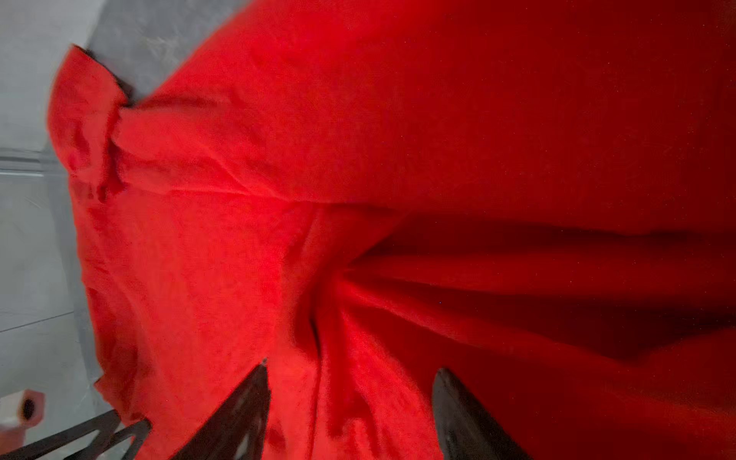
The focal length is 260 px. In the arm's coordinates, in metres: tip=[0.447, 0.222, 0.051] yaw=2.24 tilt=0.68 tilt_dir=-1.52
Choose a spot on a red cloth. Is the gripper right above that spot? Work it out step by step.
Red cloth: pixel (407, 187)
Where the gripper would land: (387, 339)
Error right in the picture: about 0.008 m
Error up in the picture: about 0.065 m
Picture right, in the arm's axes = (cos(yaw), sin(yaw)) = (cos(2.24), sin(2.24)) = (-0.620, 0.784)
Picture up, in the arm's axes = (-sin(yaw), cos(yaw)) = (-0.784, -0.620)
Move = error right * picture right + error up * picture up = 0.008 * (-0.620, 0.784) + 0.065 * (-0.784, -0.620) = (-0.056, -0.034) m
New position = tip + move = (0.447, 0.222) + (-0.056, -0.034) = (0.391, 0.188) m
Length of the move = sqrt((-0.056)^2 + (-0.034)^2) = 0.066 m
Lined up (within 0.02 m)? 0.066 >= 0.02, so no
